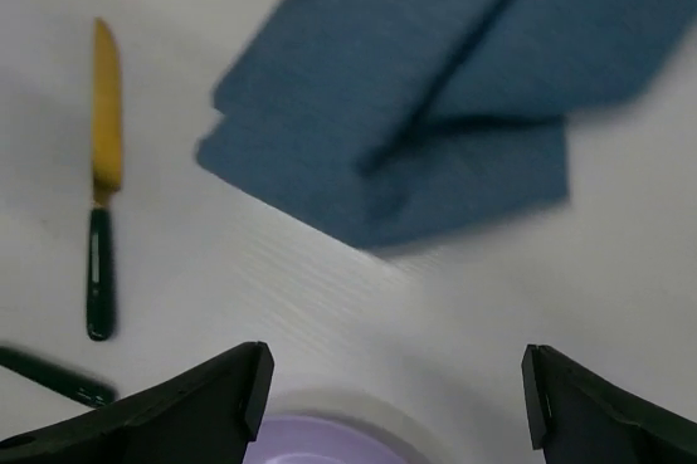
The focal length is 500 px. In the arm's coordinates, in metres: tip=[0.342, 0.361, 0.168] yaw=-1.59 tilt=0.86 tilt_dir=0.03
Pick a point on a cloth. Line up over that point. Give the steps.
Cloth: at (398, 118)
Spot straight below the gripper: (421, 322)
Gap right in the picture: about -0.007 m
Gap up in the picture: about 0.100 m
Picture right, in the arm's axes = (cos(yaw), sin(yaw)) = (cos(-1.59), sin(-1.59)) = (-0.019, -1.000)
Picture up, in the arm's axes = (-sin(yaw), cos(yaw)) = (1.000, -0.019)
Move = gap right * picture right + gap up * picture up = -0.007 * (-0.019, -1.000) + 0.100 * (1.000, -0.019) = (0.100, 0.005) m
Goal = tip + move = (0.342, 0.361) + (0.100, 0.005) = (0.442, 0.366) m
Distance to move = sqrt(0.100^2 + 0.005^2) = 0.100 m
Lined up already (within 0.02 m)? 0.100 >= 0.02, so no
